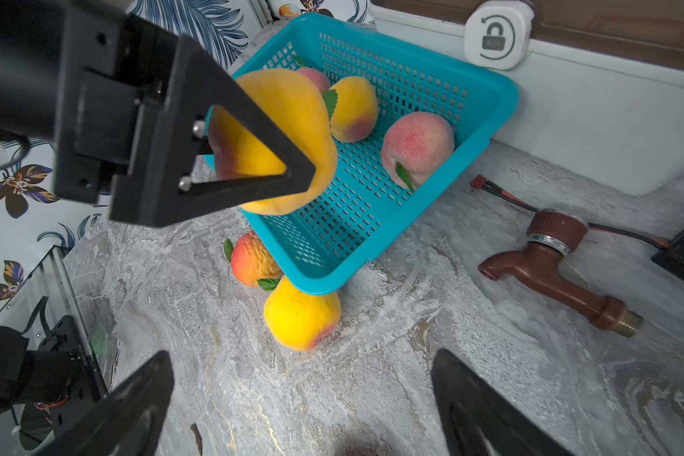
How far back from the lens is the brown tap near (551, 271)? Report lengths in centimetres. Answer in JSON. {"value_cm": 23.6}
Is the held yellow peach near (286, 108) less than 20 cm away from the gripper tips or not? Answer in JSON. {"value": true}
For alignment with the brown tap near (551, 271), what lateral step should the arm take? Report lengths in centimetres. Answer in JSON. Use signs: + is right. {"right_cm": 22.0}
